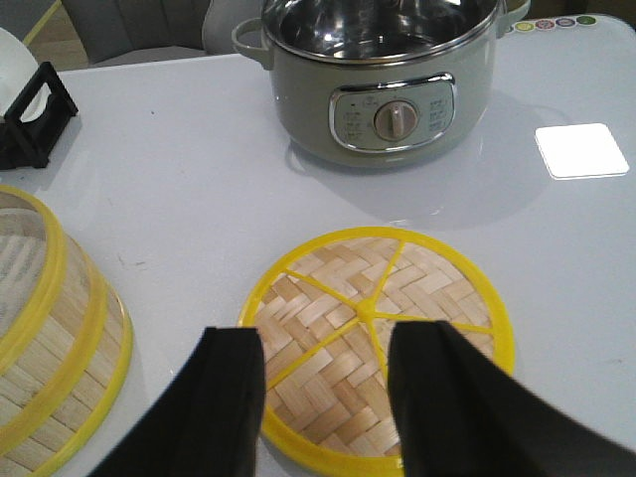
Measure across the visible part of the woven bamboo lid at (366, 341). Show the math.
Physical span ≈ 22.0 cm
Opposite edges: (267, 436), (459, 254)
Span in the image = √((459 − 267)² + (436 − 254)²) = 265 px
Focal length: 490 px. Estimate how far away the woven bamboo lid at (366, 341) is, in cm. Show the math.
Distance = focal length × physical span ÷ span in the image = 490 × 22.0 ÷ 265 = 40.7 cm
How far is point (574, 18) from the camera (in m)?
0.713
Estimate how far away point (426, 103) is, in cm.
45.8
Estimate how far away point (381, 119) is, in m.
0.463
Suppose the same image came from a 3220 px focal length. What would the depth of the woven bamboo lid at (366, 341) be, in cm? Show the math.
Distance = focal length × physical span ÷ span in the image = 3220 × 22.0 ÷ 265 = 267.3 cm
